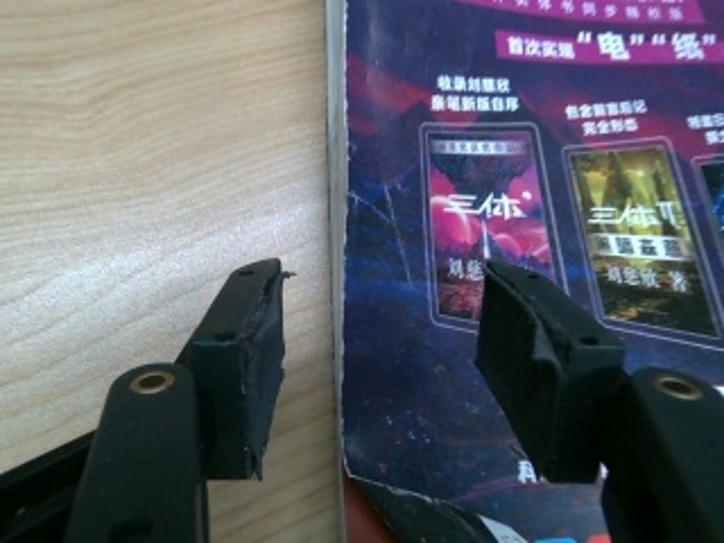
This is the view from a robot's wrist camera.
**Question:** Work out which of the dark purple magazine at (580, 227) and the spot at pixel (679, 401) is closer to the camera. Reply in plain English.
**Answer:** It's the spot at pixel (679, 401).

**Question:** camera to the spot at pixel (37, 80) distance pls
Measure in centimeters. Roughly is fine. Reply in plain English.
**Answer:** The spot at pixel (37, 80) sits about 13 cm away.

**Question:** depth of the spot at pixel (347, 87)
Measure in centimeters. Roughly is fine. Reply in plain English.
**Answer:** The spot at pixel (347, 87) sits about 15 cm away.

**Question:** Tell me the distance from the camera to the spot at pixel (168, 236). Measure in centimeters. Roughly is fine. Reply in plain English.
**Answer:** Roughly 13 cm from the viewpoint.

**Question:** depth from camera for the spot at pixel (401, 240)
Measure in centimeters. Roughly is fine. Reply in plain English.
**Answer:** 14 cm from the camera.

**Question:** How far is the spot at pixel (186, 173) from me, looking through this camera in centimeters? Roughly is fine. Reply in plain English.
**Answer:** The depth is 13 cm.

